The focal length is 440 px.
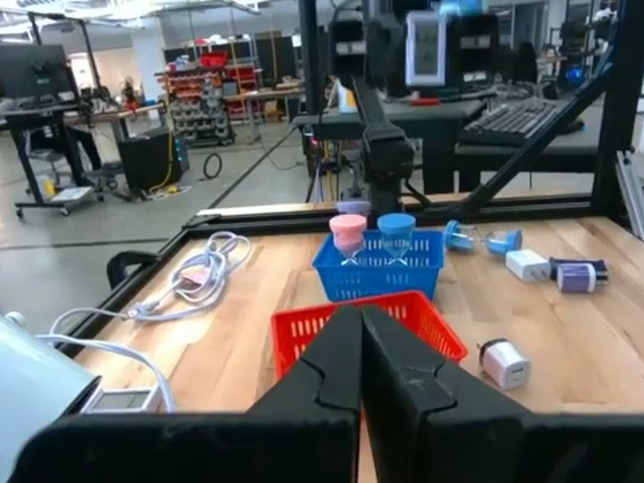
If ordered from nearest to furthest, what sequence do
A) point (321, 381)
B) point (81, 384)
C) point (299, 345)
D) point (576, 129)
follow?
point (321, 381), point (81, 384), point (299, 345), point (576, 129)

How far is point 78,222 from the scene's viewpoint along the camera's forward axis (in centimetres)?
369.9

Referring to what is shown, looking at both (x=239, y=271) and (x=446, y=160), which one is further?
(x=446, y=160)

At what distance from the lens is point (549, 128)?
0.690m

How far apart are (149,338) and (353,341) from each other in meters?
0.482

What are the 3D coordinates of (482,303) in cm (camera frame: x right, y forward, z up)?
(18.6, 50.4, -7.3)

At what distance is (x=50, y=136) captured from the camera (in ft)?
12.673

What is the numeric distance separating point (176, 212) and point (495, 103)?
2.952 m

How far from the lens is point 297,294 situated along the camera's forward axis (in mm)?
571

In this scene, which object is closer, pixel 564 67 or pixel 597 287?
pixel 597 287

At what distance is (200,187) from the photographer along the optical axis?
4.282 metres

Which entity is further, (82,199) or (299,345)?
(82,199)

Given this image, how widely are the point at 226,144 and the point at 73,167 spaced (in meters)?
1.756

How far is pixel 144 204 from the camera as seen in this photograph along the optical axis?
396.7cm

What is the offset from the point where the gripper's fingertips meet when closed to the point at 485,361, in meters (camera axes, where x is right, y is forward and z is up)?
(0.138, 0.283, -0.089)

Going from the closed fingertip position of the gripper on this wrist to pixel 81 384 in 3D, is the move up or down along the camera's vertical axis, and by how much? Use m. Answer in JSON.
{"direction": "down", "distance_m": 0.080}

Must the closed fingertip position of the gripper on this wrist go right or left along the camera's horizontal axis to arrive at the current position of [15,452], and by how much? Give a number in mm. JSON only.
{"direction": "left", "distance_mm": 191}

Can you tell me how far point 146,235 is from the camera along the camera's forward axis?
10.600 ft

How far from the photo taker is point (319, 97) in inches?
45.19

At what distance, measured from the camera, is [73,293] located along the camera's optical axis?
2.497 m

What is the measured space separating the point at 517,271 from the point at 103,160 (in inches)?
185.86

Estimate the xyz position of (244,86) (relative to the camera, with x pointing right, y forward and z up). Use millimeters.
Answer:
(-876, 4938, 1758)

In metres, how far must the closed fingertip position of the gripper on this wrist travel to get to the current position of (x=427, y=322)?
0.316

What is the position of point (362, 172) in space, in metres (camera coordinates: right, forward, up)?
(0.068, 0.730, 0.116)

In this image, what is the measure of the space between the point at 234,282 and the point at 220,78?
4740mm

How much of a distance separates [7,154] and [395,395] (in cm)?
653.9

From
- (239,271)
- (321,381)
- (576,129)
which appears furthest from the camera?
(576,129)
